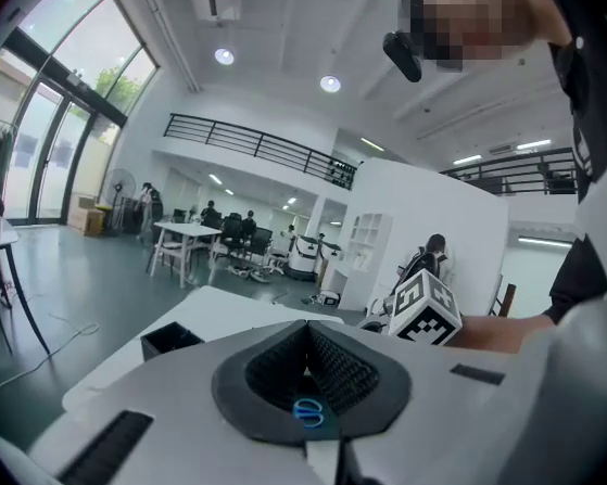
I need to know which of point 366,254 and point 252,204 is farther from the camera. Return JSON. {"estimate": "point 252,204"}
